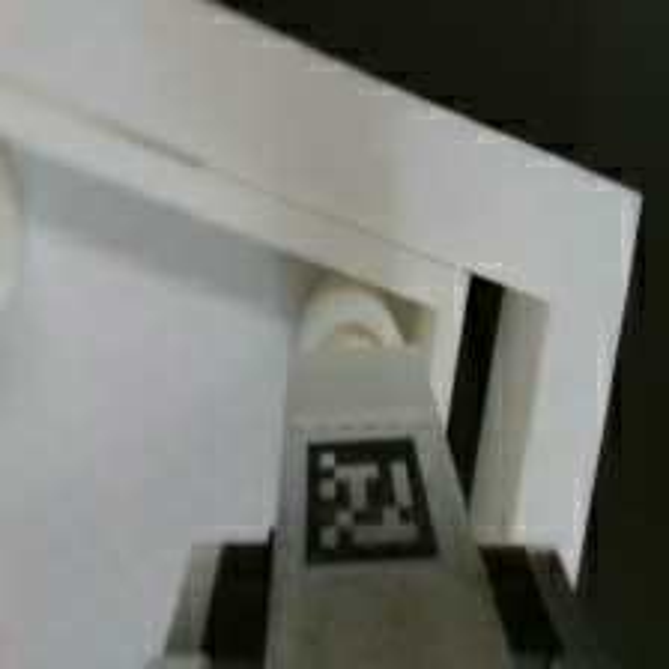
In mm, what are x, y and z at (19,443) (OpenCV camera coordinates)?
(-101, 20, 149)

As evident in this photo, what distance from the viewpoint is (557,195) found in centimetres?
12.0

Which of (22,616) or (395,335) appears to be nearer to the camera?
(395,335)

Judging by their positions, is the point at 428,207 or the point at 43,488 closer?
the point at 428,207

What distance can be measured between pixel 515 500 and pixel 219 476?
9.0cm

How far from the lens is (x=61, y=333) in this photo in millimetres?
146

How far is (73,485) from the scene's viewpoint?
0.15 metres

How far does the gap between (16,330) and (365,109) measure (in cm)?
11.4

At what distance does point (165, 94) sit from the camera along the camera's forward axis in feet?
0.37

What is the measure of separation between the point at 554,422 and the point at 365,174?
0.06 meters

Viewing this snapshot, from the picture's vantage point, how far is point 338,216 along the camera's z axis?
0.388ft

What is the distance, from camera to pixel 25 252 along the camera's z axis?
14.3 cm

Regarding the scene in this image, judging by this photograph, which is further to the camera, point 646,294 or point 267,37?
point 646,294

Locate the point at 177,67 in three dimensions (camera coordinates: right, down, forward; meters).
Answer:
(-0.038, -0.035, 0.113)

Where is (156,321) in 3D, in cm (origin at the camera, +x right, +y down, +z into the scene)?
(-5.7, -0.1, 14.6)

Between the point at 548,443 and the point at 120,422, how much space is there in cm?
12.7

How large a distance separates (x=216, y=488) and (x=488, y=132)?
102 millimetres

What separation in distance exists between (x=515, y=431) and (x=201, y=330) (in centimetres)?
9.5

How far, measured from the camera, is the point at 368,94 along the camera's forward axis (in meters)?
0.12

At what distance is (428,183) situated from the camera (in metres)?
0.12

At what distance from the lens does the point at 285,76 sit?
0.11 m
